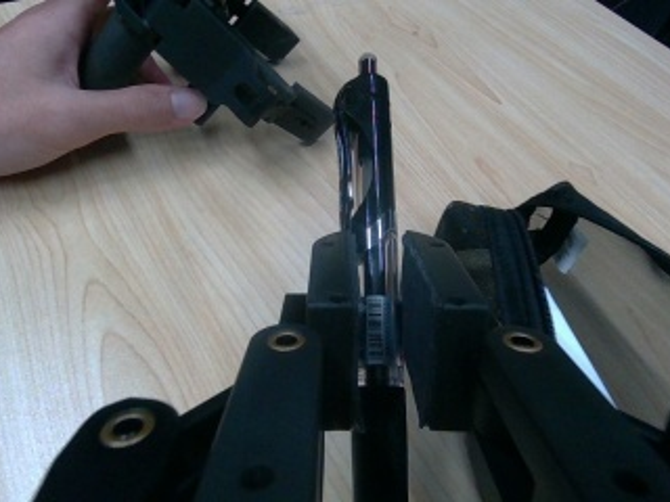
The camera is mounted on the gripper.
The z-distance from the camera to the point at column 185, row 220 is 23.2 centimetres.
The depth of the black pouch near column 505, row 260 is 15.1 centimetres.
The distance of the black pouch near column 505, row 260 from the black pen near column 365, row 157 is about 6.3 centimetres.
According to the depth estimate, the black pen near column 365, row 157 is 12.2 centimetres from the camera.
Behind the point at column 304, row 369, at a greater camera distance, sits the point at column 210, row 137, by 20.2 centimetres.
